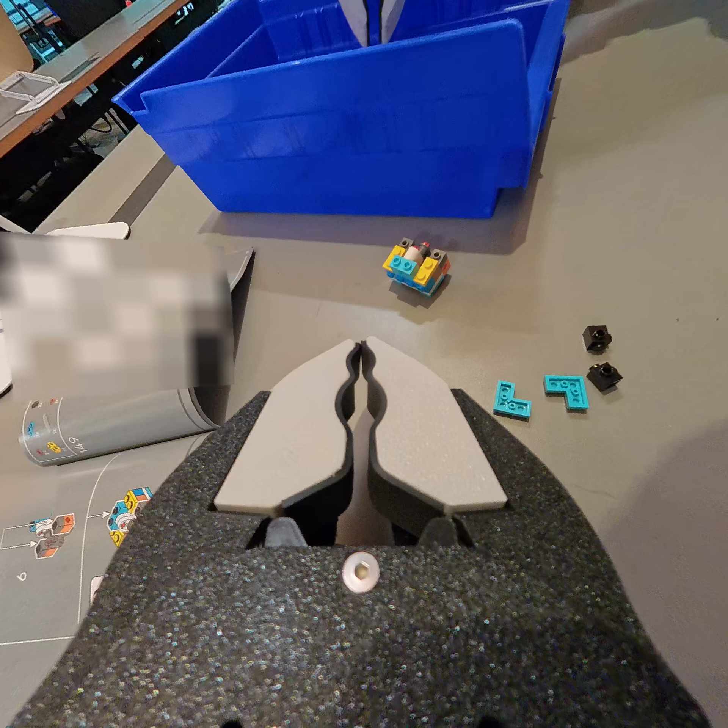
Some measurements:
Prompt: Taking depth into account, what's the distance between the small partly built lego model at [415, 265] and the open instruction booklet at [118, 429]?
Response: 0.197 m.

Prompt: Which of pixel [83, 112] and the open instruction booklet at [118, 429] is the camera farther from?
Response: Pixel [83, 112].

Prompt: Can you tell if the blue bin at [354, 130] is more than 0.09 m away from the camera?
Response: Yes.

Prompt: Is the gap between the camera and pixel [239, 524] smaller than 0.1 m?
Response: Yes.

